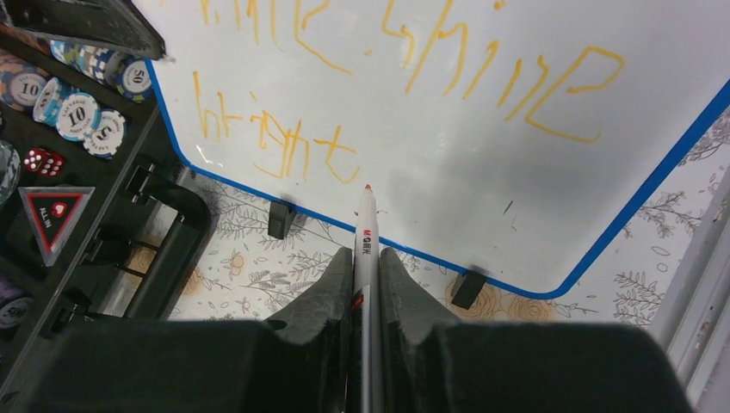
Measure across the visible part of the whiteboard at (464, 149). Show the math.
True size ~ 31.3 cm
Endpoints: (177, 149), (688, 149)
Apparent size = 688 - 177 = 511 px
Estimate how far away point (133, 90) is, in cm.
29.4
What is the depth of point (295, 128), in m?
0.230
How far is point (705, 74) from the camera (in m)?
0.132
